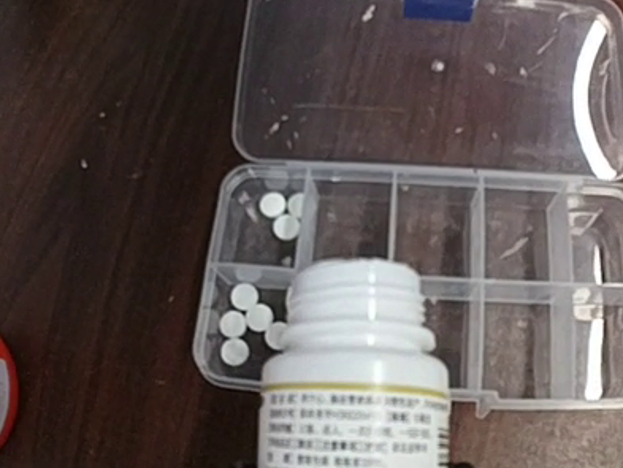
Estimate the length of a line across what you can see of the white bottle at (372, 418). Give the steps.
True size: about 3.1 cm
Edges: (259, 416), (450, 421)
Size in pixels = sqrt((450 - 259)^2 + (421 - 416)^2) = 191 px
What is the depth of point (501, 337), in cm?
14.5
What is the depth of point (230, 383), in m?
0.139
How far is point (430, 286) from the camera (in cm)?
14.5
